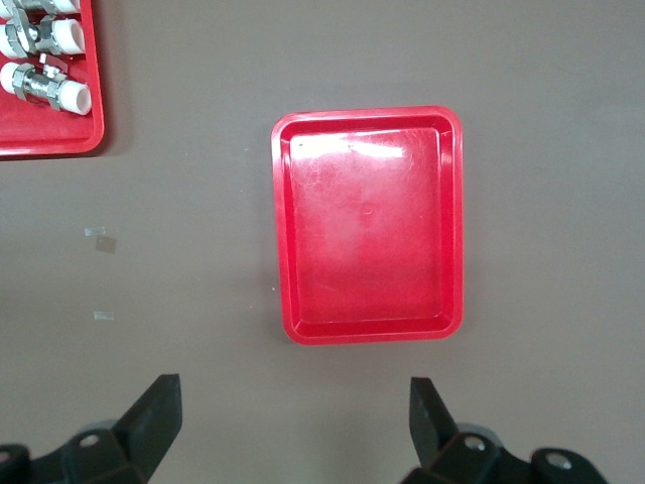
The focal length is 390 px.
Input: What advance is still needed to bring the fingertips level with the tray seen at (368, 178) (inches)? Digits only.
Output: 16.6
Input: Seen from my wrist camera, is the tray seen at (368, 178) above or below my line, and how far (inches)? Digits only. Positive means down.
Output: -4.2
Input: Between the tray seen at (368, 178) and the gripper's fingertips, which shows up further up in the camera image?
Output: the tray seen at (368, 178)
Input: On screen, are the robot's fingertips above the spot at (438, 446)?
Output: yes
